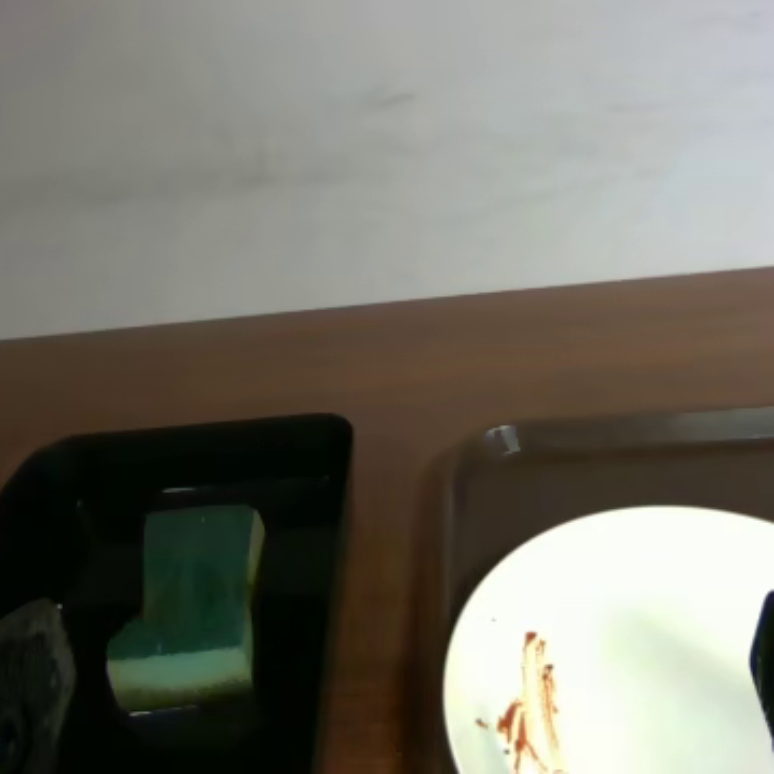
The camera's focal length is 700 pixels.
Sliding the camera sideways to get the tray seen at (50, 547) out of the shot quickest, which way should it move, left or right?
Right.
Would a small pan to the left move the tray seen at (50, 547) closer to the edge of the picture?
No.
If this photo were printed as a transparency, would the green sponge seen at (179, 654) appear on the right or left when viewed face-up?
Left.
